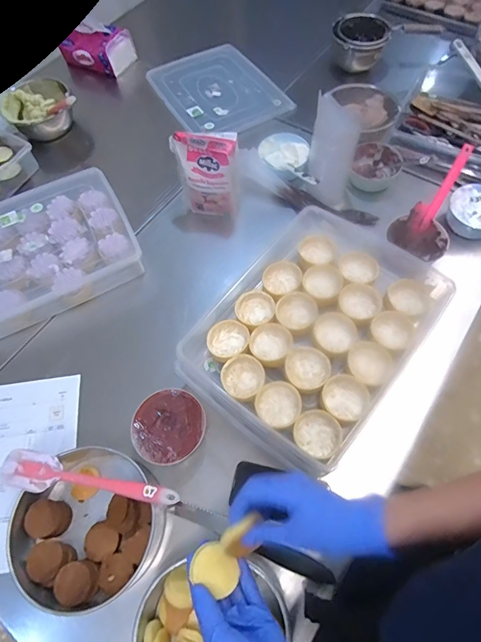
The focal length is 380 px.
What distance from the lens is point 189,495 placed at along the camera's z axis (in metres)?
0.603

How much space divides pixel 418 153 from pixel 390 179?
0.260 ft

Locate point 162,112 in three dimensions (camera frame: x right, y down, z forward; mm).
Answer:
(-237, -630, 1149)

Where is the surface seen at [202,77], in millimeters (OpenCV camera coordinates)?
(-106, -672, 1048)

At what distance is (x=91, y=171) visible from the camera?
0.813 metres

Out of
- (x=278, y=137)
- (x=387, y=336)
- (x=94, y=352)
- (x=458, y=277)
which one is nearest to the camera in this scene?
(x=387, y=336)

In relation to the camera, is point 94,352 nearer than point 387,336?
No

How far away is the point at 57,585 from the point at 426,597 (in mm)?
480

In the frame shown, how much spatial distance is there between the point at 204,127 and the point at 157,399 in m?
0.699

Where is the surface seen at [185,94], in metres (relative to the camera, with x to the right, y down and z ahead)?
(-0.148, -0.605, 1.017)

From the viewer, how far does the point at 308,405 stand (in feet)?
1.914

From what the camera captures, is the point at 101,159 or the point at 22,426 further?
the point at 101,159

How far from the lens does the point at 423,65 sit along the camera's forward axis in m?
1.021

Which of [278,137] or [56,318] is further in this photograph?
[278,137]

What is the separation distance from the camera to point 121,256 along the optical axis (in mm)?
758

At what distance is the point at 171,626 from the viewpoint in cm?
49.4

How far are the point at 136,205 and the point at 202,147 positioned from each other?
59.2cm

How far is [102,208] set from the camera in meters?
0.800

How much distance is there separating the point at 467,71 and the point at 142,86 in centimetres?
85.9

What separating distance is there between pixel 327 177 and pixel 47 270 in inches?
23.34

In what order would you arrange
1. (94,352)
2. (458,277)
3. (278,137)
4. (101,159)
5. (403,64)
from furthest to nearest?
(101,159), (403,64), (278,137), (458,277), (94,352)

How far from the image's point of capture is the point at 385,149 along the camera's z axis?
0.847m

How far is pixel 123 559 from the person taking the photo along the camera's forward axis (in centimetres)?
54.3
